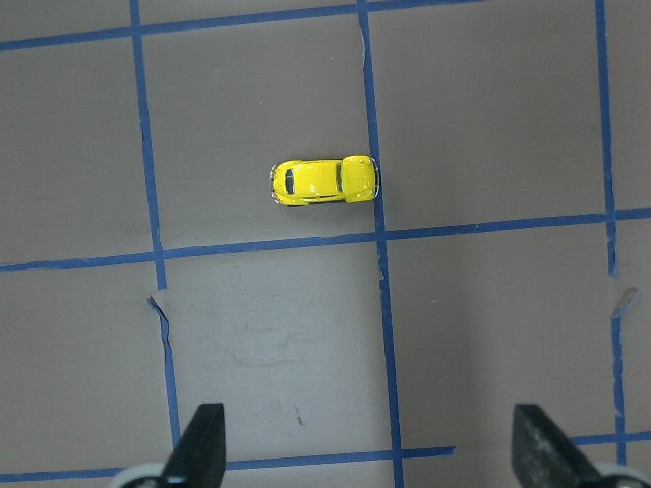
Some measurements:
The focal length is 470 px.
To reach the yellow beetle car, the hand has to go left.
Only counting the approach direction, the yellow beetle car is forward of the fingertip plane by 0.308 m.
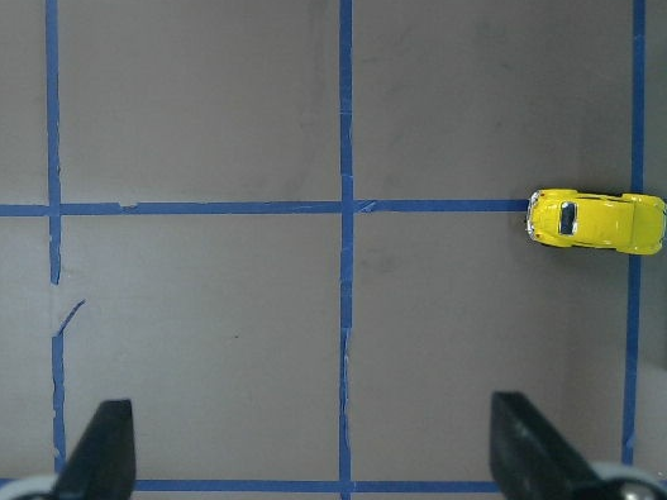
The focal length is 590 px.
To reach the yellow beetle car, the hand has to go right.
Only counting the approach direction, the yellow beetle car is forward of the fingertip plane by 0.294 m.
